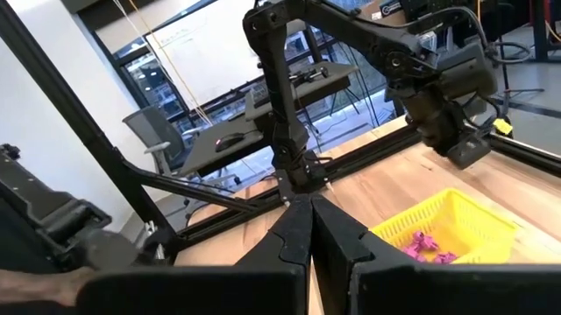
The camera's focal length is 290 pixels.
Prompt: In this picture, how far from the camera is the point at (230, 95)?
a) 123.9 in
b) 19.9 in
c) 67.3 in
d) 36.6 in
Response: a

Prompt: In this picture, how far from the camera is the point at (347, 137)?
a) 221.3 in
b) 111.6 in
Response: b

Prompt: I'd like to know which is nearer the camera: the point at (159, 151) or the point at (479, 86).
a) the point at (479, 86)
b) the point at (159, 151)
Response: a

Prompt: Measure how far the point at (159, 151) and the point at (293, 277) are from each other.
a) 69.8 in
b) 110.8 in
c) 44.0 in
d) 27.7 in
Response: b

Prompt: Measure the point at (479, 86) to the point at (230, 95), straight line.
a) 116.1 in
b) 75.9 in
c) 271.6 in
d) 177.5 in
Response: a

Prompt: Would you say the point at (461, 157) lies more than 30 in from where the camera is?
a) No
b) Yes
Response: a

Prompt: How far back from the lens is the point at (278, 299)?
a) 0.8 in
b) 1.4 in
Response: b

